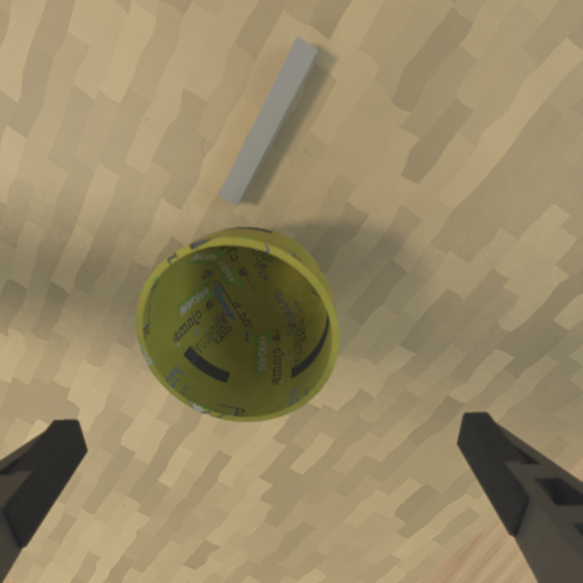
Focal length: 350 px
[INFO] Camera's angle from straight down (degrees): 21
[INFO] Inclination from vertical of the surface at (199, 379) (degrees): 2
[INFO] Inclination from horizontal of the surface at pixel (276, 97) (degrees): 0
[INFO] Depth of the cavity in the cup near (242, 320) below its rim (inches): 2
